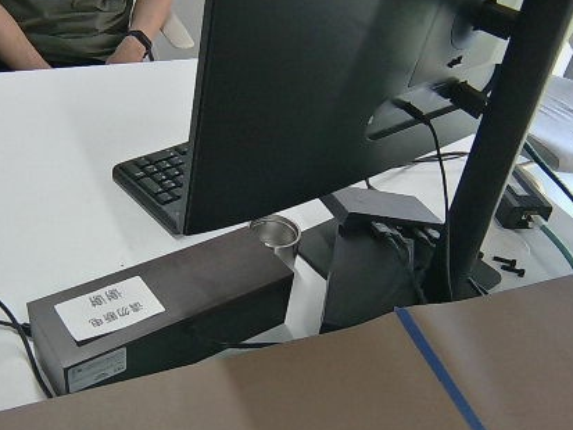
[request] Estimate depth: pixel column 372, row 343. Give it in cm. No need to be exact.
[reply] That's 49 cm.
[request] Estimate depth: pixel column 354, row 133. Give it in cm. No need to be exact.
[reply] That's 56 cm.
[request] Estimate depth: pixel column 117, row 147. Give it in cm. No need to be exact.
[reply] That's 84 cm.
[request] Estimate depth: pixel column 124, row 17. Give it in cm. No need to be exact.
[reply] That's 144 cm.
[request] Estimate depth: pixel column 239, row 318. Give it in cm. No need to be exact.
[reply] That's 58 cm.
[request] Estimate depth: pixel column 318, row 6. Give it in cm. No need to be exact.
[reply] That's 44 cm.
